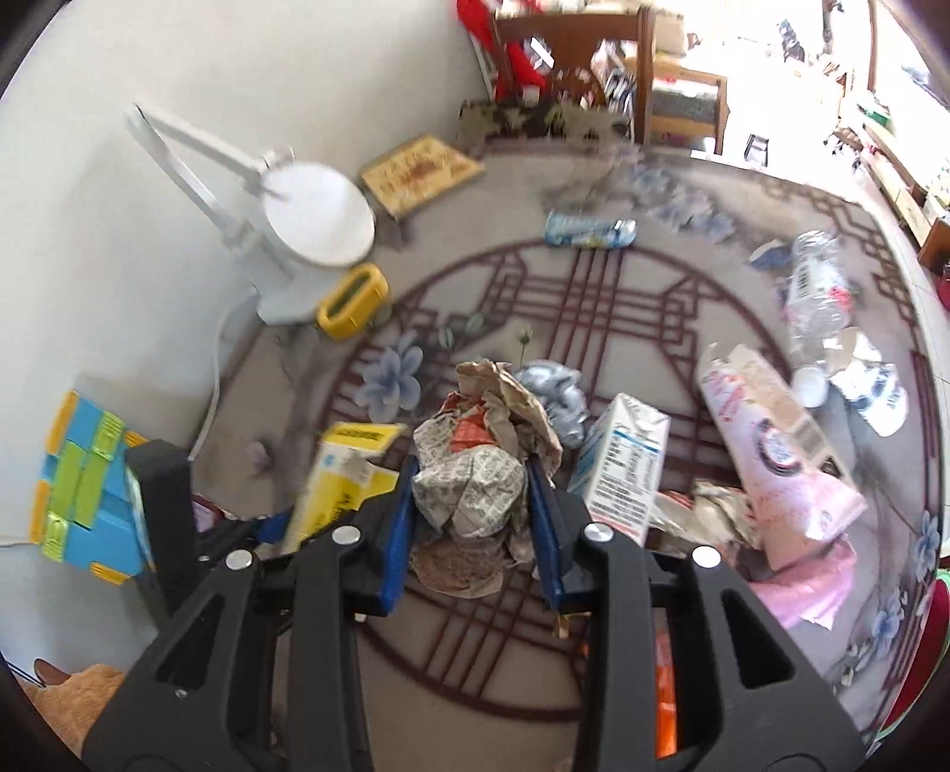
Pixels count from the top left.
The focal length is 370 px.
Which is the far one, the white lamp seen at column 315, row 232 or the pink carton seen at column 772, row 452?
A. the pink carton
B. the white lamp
B

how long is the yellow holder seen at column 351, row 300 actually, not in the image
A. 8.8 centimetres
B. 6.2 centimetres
A

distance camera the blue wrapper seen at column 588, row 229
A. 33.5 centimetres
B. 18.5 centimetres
A

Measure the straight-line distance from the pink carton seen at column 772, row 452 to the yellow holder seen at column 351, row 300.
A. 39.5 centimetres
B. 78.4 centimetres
A

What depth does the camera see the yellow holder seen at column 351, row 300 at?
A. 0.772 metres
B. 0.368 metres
B

